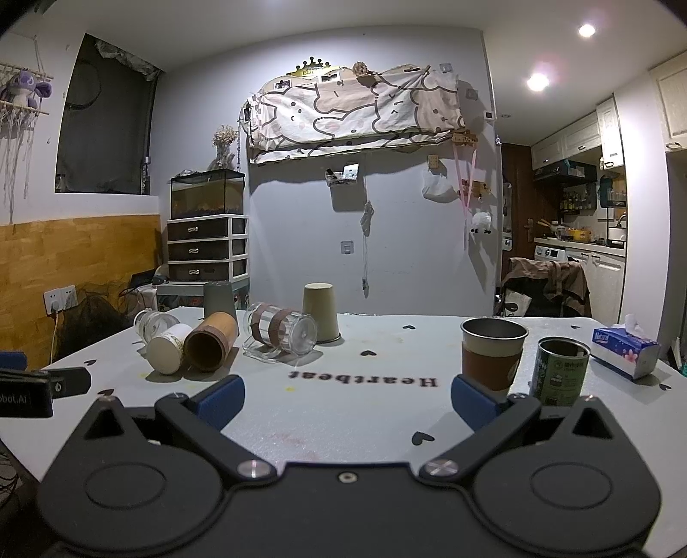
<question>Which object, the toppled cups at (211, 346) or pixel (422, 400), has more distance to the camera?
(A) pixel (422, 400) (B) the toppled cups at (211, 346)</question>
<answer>(B)</answer>
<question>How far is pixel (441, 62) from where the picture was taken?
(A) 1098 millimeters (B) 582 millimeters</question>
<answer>(A)</answer>
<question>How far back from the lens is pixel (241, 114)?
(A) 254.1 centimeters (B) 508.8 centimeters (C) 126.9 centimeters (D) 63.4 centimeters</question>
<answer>(C)</answer>
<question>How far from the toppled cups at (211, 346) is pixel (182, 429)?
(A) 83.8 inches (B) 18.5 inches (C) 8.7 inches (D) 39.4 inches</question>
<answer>(B)</answer>
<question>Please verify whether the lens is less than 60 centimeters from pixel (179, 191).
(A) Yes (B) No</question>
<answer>(B)</answer>
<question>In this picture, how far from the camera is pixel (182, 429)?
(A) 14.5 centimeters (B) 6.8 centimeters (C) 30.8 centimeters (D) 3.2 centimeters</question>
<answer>(B)</answer>
